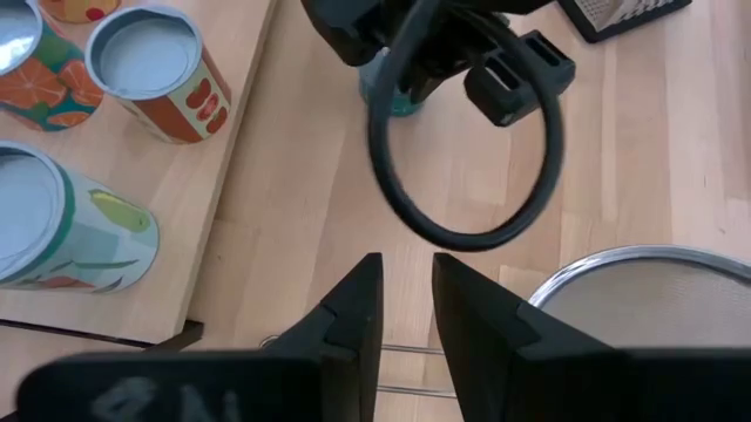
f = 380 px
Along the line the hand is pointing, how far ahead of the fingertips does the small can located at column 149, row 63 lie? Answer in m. 0.143 m
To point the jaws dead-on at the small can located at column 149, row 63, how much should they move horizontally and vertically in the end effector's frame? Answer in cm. left by 14.4 cm, up by 5.9 cm
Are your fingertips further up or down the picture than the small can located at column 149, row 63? down
